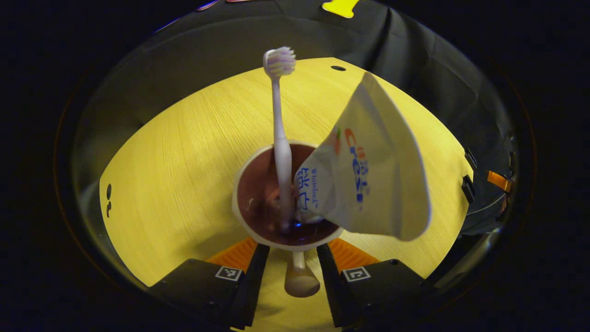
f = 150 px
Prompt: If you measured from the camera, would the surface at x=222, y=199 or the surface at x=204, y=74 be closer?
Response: the surface at x=222, y=199

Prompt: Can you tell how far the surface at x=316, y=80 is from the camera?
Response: 31.0 centimetres

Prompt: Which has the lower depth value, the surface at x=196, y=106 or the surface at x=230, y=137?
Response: the surface at x=230, y=137

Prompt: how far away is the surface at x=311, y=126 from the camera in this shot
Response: 23.2 centimetres

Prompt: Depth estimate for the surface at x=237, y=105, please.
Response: 25.2 centimetres

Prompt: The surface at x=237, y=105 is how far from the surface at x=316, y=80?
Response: 21.3 centimetres

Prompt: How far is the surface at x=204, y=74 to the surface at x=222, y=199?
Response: 34.1 centimetres

